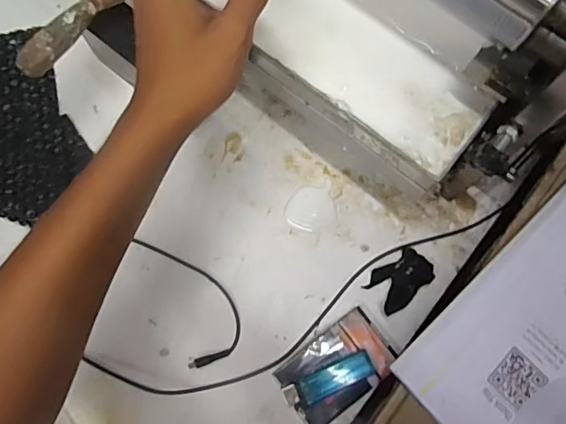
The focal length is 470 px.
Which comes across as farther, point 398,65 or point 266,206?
point 266,206

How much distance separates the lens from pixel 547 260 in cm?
35.8

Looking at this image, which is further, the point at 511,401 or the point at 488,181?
the point at 488,181

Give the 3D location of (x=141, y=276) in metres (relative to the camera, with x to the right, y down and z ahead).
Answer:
(-0.133, 0.060, 0.448)

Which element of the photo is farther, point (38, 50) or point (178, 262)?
point (178, 262)

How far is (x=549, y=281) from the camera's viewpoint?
1.160 ft

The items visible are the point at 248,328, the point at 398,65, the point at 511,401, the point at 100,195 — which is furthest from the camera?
the point at 248,328

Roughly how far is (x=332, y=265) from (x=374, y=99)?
165 mm

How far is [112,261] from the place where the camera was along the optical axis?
289 mm

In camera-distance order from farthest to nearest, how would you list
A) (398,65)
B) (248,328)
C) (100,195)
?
(248,328)
(398,65)
(100,195)

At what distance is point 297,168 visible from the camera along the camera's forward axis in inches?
18.77

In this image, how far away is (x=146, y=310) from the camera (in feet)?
1.443

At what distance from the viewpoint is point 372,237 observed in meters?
0.460

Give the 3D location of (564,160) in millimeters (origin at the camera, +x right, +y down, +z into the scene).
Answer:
(239, -44, 400)

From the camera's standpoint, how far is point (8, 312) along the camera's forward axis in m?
0.245

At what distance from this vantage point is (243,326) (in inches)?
17.23

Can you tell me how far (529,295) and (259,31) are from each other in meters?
0.291

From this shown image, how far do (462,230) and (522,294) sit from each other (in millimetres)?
122

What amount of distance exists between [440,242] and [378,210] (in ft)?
0.224

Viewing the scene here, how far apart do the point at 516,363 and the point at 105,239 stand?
29.0 centimetres

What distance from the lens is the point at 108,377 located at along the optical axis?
0.427m

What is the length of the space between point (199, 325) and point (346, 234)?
0.163 meters

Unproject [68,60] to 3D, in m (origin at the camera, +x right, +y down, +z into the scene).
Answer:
(-0.227, -0.161, 0.495)
